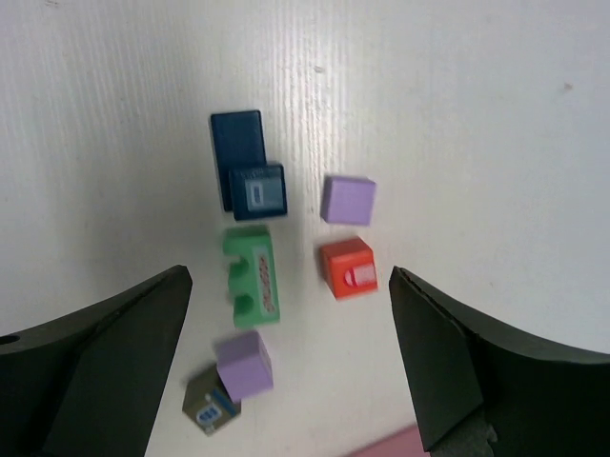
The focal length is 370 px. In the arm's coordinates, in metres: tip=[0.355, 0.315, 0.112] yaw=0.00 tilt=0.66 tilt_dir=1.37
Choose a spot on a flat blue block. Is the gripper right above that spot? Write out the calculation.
Flat blue block: at (234, 143)
Spot straight below the gripper: (271, 220)
Error right in the picture ≈ -0.022 m
Error up in the picture ≈ 0.050 m
Picture right, in the arm's axes = (cos(yaw), sin(yaw)) = (cos(0.00), sin(0.00)) = (1.000, 0.000)
Picture up, in the arm's axes = (-sin(yaw), cos(yaw)) = (0.000, 1.000)
Move = error right · picture right + error up · picture up = -0.022 · (1.000, 0.000) + 0.050 · (0.000, 1.000) = (-0.022, 0.050) m
Target = tip + move = (0.355, 0.315) + (-0.022, 0.050) = (0.333, 0.365) m
Distance to move = √((-0.022)² + 0.050²) = 0.055 m
Lined up (within 0.02 m)? 0.055 ≥ 0.02, so no
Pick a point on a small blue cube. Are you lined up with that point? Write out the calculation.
Small blue cube: at (257, 190)
Spot straight below the gripper: (271, 220)
Error right in the picture ≈ -0.010 m
Error up in the picture ≈ 0.025 m
Picture right, in the arm's axes = (cos(yaw), sin(yaw)) = (cos(0.00), sin(0.00)) = (1.000, 0.000)
Picture up, in the arm's axes = (-sin(yaw), cos(yaw)) = (0.000, 1.000)
Move = error right · picture right + error up · picture up = -0.010 · (1.000, 0.000) + 0.025 · (0.000, 1.000) = (-0.010, 0.025) m
Target = tip + move = (0.355, 0.315) + (-0.010, 0.025) = (0.345, 0.340) m
Distance to move = √((-0.010)² + 0.025²) = 0.027 m
Lined up (within 0.02 m)? 0.027 ≥ 0.02, so no
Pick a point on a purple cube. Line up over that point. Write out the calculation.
Purple cube: at (348, 200)
Spot straight below the gripper: (271, 220)
Error right in the picture ≈ 0.049 m
Error up in the picture ≈ 0.014 m
Picture right, in the arm's axes = (cos(yaw), sin(yaw)) = (cos(0.00), sin(0.00)) = (1.000, 0.000)
Picture up, in the arm's axes = (-sin(yaw), cos(yaw)) = (0.000, 1.000)
Move = error right · picture right + error up · picture up = 0.049 · (1.000, 0.000) + 0.014 · (0.000, 1.000) = (0.049, 0.014) m
Target = tip + move = (0.355, 0.315) + (0.049, 0.014) = (0.404, 0.329) m
Distance to move = √(0.049² + 0.014²) = 0.051 m
Lined up to begin with (within 0.02 m)? 0.051 ≥ 0.02, so no
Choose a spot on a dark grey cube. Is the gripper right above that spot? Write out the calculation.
Dark grey cube: at (208, 409)
Spot straight below the gripper: (271, 220)
Error right in the picture ≈ -0.046 m
Error up in the picture ≈ -0.124 m
Picture right, in the arm's axes = (cos(yaw), sin(yaw)) = (cos(0.00), sin(0.00)) = (1.000, 0.000)
Picture up, in the arm's axes = (-sin(yaw), cos(yaw)) = (0.000, 1.000)
Move = error right · picture right + error up · picture up = -0.046 · (1.000, 0.000) + (-0.124) · (0.000, 1.000) = (-0.046, -0.124) m
Target = tip + move = (0.355, 0.315) + (-0.046, -0.124) = (0.309, 0.191) m
Distance to move = √((-0.046)² + (-0.124)²) = 0.132 m
Lined up (within 0.02 m)? 0.132 ≥ 0.02, so no
